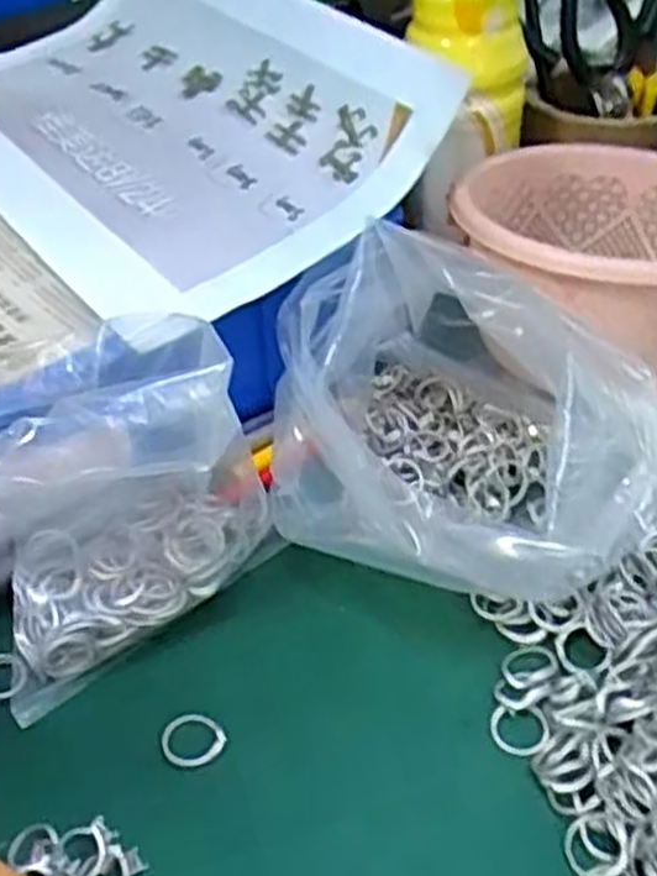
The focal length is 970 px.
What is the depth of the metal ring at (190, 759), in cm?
35.6
